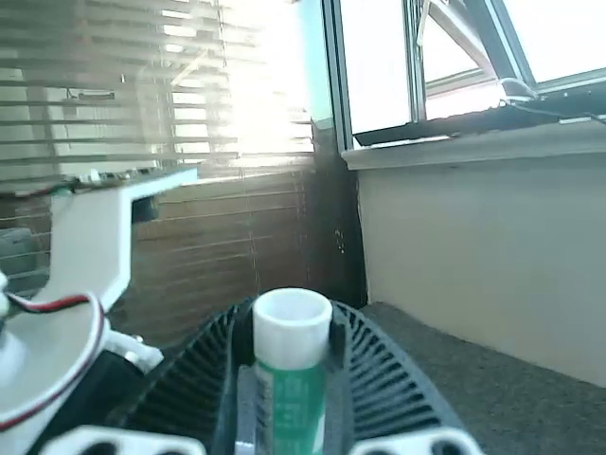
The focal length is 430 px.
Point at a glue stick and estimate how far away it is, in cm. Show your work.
Position in the image: (297, 417)
Edges: (256, 371), (325, 371)
Size in pixels = 325 − 256 = 69 px
Actual size ≈ 1.8 cm
Depth = focal length × actual size / size in pixels = 430 × 1.8 / 69 = 11.2 cm
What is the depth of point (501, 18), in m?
0.82
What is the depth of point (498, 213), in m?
0.49
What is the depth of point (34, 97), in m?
0.51
